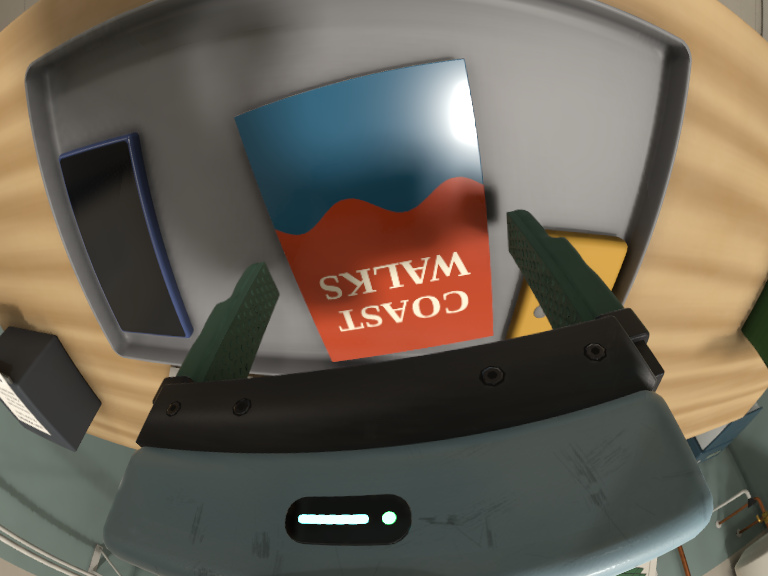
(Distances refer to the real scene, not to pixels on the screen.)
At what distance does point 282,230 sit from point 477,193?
0.304 feet

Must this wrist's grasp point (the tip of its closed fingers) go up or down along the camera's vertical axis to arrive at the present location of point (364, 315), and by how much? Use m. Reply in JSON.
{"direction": "down", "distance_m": 0.030}

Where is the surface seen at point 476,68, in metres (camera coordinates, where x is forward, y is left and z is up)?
(0.126, -0.041, 0.096)

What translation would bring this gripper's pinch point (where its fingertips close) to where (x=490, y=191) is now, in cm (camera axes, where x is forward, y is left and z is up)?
(0.8, -5.2, 3.3)

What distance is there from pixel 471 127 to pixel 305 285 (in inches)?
4.41

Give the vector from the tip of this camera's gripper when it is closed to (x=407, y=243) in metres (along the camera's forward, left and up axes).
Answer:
(0.010, -0.011, 0.006)

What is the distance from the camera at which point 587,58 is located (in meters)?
0.117

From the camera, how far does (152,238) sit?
16.3 centimetres

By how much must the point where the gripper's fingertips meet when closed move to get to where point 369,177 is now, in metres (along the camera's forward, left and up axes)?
(-0.008, 0.007, 0.033)

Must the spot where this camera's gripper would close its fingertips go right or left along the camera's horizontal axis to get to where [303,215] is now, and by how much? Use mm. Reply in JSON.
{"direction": "left", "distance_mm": 38}

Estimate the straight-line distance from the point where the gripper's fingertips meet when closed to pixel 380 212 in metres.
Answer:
0.020

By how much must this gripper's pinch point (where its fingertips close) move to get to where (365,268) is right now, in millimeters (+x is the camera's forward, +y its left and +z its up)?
(18, 10, -5)

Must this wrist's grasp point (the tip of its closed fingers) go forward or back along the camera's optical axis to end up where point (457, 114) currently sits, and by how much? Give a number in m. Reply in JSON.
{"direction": "back", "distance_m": 0.025}

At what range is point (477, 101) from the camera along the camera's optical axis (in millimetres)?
135

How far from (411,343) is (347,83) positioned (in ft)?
0.467

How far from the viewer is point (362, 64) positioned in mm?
126

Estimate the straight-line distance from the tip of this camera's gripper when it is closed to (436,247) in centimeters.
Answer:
2.8

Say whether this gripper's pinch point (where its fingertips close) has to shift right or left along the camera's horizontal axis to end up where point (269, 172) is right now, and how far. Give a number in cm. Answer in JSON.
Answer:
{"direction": "left", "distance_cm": 5.2}

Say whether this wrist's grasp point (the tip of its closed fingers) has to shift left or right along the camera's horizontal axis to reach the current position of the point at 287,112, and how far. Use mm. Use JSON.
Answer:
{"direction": "left", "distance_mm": 41}

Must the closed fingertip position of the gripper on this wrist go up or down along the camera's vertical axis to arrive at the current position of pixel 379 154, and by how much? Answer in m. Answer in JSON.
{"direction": "up", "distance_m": 0.042}
